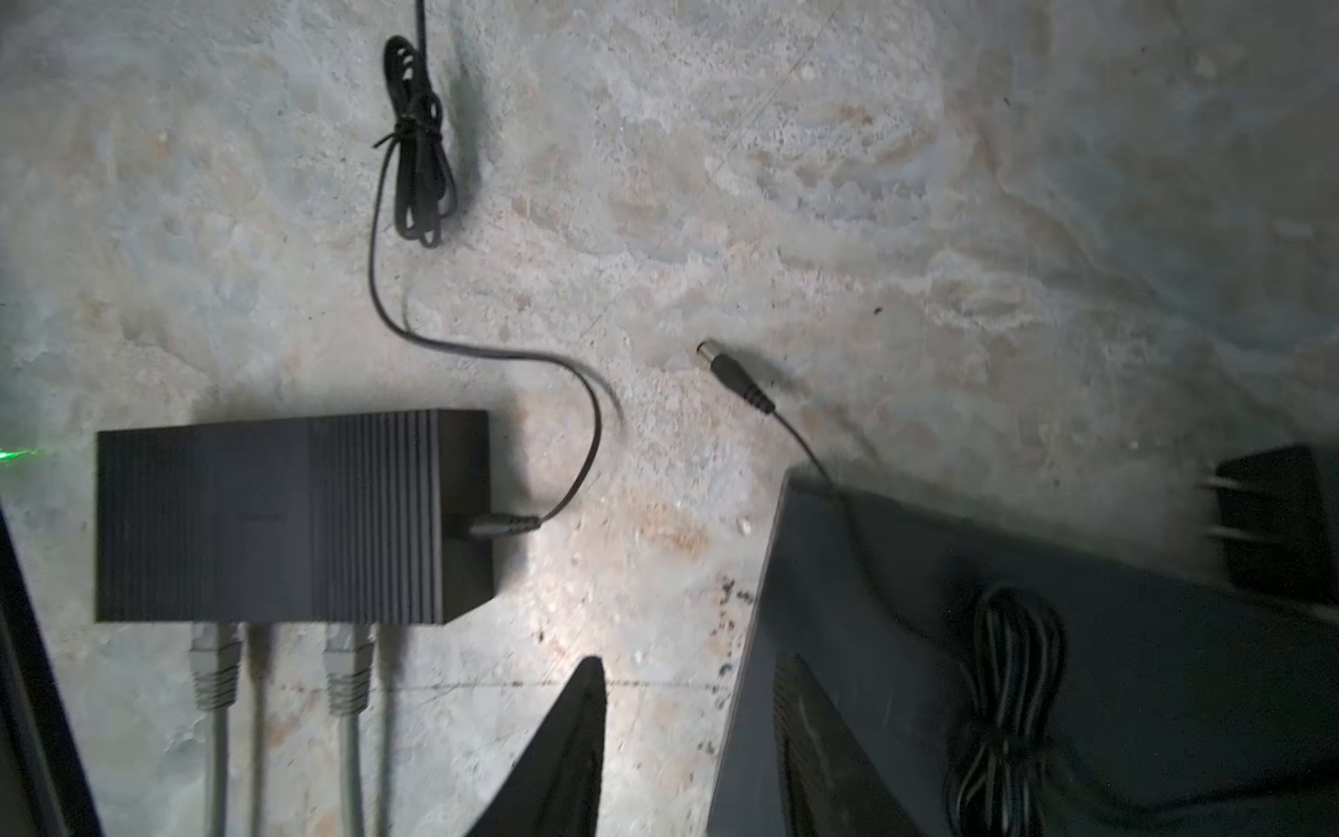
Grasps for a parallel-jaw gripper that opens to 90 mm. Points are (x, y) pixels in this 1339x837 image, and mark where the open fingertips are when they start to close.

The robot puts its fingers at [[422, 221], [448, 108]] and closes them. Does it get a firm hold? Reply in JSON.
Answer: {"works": false, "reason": "too_narrow"}

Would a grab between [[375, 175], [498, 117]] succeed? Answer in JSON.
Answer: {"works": true}

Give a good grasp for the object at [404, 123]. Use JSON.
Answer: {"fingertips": [[386, 171], [485, 158]]}

